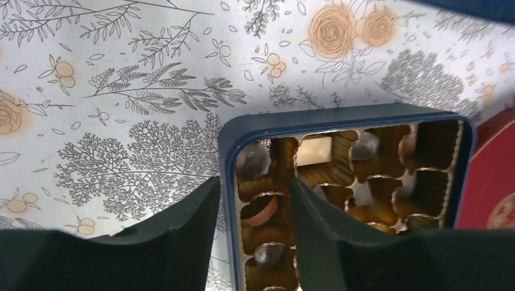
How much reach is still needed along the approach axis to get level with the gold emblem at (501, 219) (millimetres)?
52 millimetres

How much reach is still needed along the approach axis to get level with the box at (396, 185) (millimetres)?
27 millimetres

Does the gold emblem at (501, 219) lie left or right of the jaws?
right

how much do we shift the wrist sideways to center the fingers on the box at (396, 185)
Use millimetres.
right 110 millimetres

